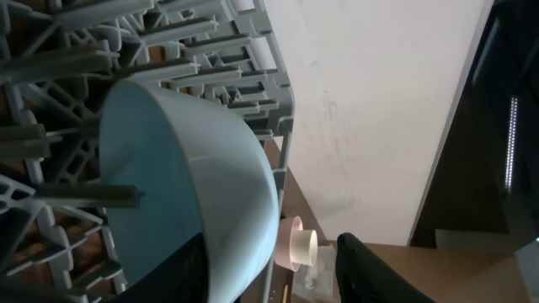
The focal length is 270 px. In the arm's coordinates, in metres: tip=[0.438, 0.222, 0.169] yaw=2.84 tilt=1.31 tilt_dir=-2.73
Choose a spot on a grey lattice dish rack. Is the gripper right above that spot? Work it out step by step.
Grey lattice dish rack: pixel (76, 66)
Spot straight below the gripper: left of the image
Offset right in the image ~ -0.008 m (measured in the arm's xy plane; from this camera angle, the point appears right of the landing spot)
Offset up in the image ~ 0.086 m
Image right, in the arm's axes = (cos(yaw), sin(yaw)) = (cos(2.84), sin(2.84)) = (-0.955, 0.297)
Image up, in the arm's axes = (-sin(yaw), cos(yaw)) = (-0.297, -0.955)
Move = offset right * image right + offset up * image up = -0.008 * (-0.955, 0.297) + 0.086 * (-0.297, -0.955) = (-0.018, -0.085) m
Goal = tip + move = (0.438, 0.222) + (-0.018, -0.085) = (0.420, 0.137) m
Length of the move = sqrt((-0.018)**2 + (-0.085)**2) = 0.087 m
Lined up (within 0.02 m)? 0.087 >= 0.02, so no
